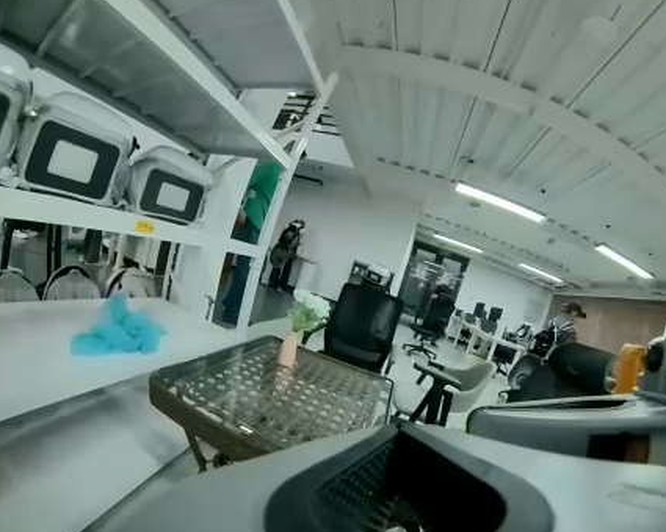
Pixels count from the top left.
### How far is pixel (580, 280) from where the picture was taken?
3508 mm

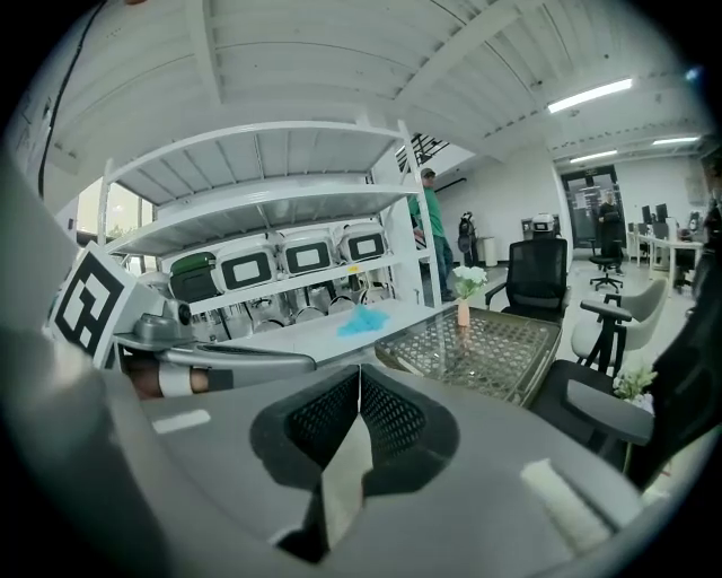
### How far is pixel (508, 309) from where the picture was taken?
1152 mm

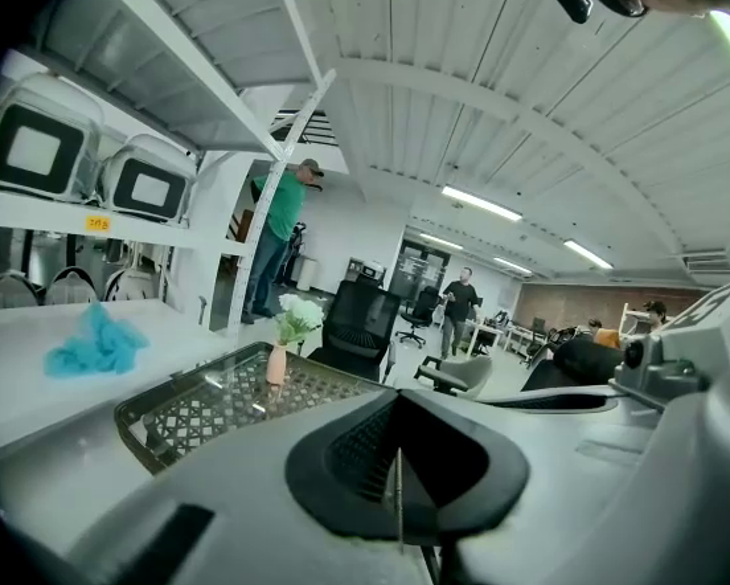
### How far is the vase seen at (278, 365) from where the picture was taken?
591 mm

